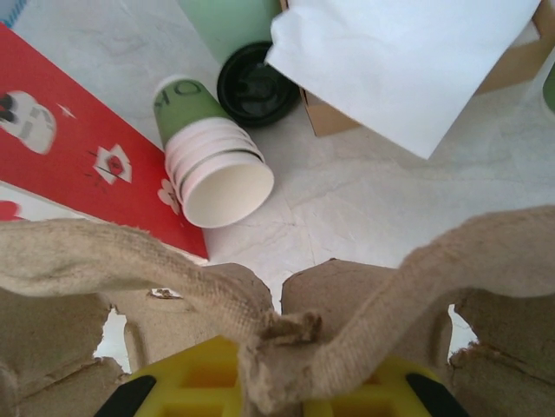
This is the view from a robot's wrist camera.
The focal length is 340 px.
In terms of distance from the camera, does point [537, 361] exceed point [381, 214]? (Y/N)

N.

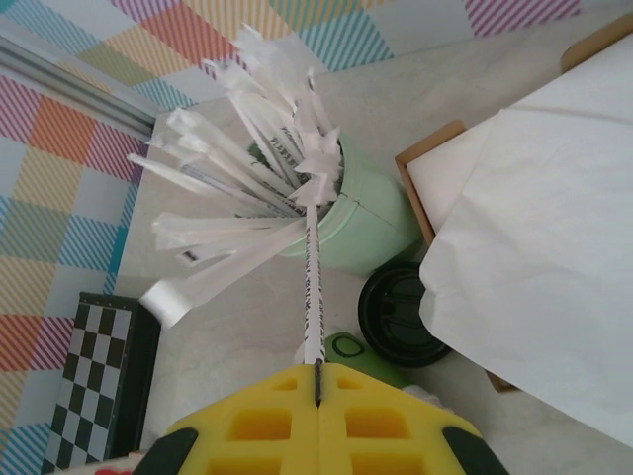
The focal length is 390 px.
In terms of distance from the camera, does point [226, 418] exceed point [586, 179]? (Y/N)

N.

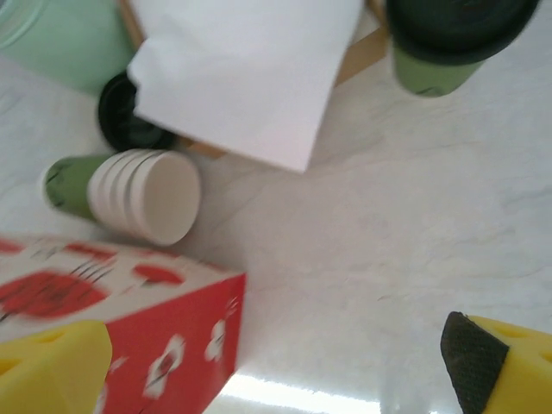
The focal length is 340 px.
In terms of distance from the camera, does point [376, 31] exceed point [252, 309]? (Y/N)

N.

